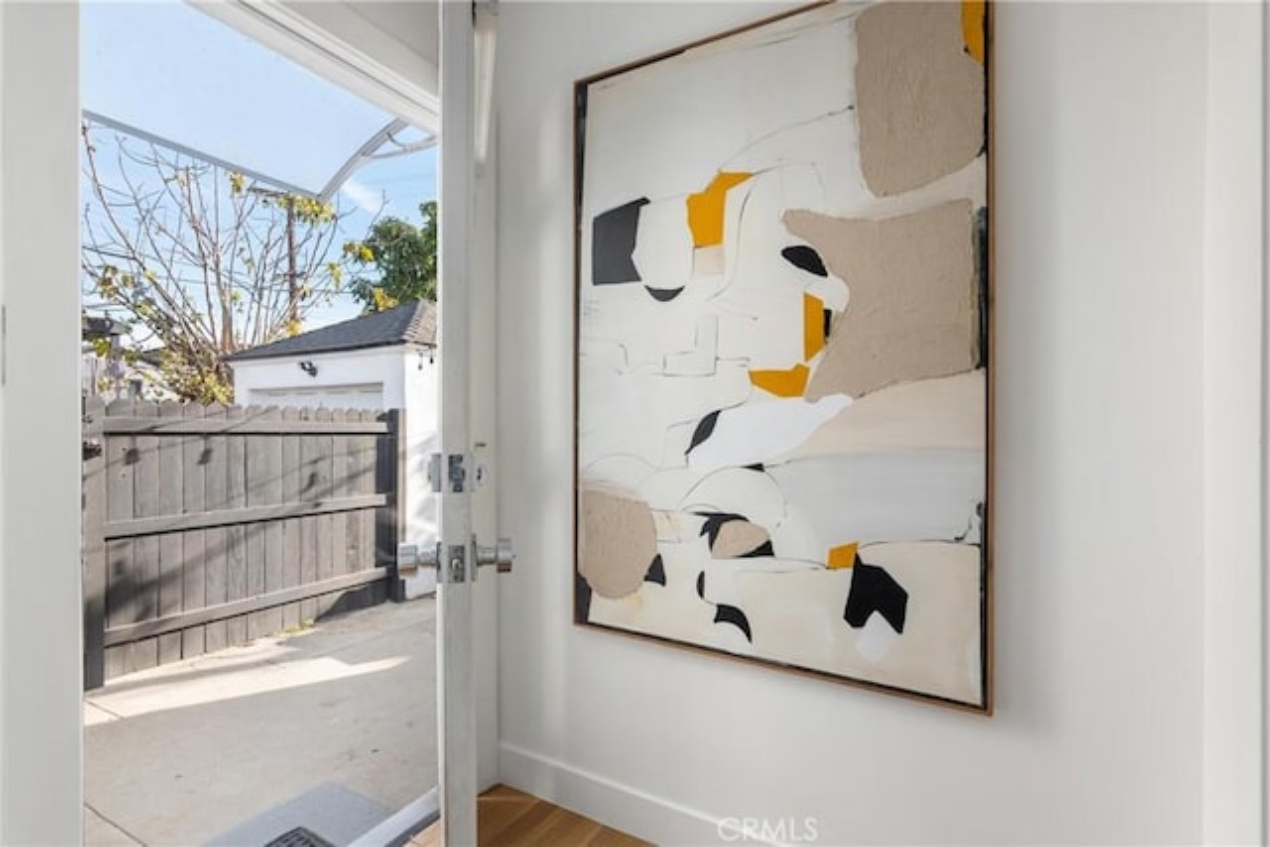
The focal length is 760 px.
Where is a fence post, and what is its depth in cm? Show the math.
Pixel: (94, 542)
Endpoints: (94, 397), (94, 687)
Apparent size = 687 − 397 = 290 px
True size ≈ 168.0 cm
Depth = focal length × true size / apparent size = 760 × 168.0 / 290 = 440.3 cm
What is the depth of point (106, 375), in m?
4.401
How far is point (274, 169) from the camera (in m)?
5.284
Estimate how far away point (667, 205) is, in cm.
603.1
